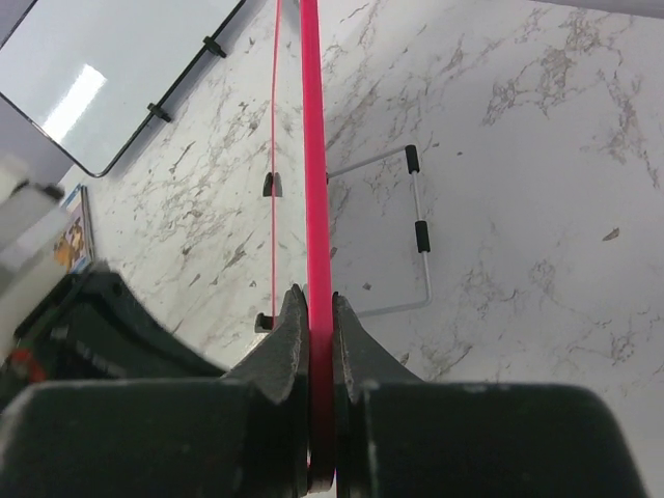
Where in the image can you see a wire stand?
[422, 238]

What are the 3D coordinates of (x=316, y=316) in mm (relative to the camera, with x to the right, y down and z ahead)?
(-3, 17, 106)

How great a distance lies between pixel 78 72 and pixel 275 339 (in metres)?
0.810

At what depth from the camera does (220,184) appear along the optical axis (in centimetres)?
54.8

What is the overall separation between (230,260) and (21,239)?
31.5cm

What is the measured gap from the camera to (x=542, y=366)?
271 mm

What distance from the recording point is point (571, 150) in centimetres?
31.8

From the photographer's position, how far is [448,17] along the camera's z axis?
44.7cm

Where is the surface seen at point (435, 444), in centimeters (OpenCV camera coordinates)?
(0.8, 1.5, 3.2)

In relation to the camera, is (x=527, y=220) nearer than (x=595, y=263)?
No

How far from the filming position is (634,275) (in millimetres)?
265

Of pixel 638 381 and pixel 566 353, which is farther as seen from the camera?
pixel 566 353

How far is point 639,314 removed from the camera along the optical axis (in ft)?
0.835

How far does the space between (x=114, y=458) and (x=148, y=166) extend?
72.3 cm

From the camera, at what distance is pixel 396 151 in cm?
40.9

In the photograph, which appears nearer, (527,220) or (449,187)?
(527,220)

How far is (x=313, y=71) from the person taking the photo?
120 mm

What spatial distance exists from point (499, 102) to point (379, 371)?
363mm
